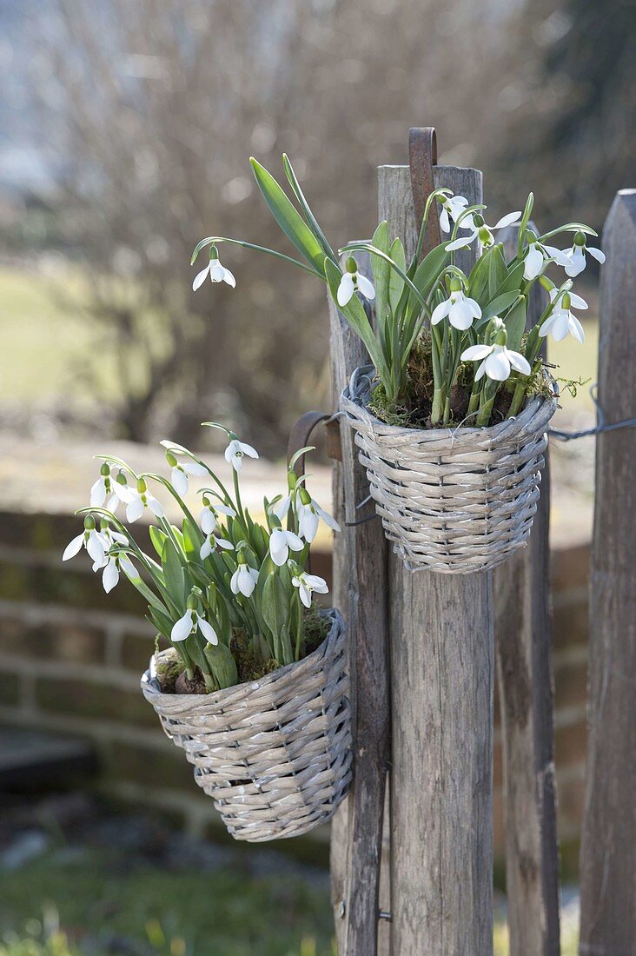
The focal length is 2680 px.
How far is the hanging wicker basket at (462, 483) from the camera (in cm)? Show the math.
Opposite edges: (341, 410), (556, 410)
True span ≈ 15.1 cm
Apparent span = 556 - 341 = 215 px
Depth = focal length * true span / apparent span = 2680 * 15.1 / 215 = 188.2 cm
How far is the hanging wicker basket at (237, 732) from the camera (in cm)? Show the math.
Opposite edges: (328, 610), (326, 821)
True span ≈ 15.4 cm
Apparent span = sqrt((328 - 326)^2 + (821 - 610)^2) = 211 px
Depth = focal length * true span / apparent span = 2680 * 15.4 / 211 = 195.6 cm
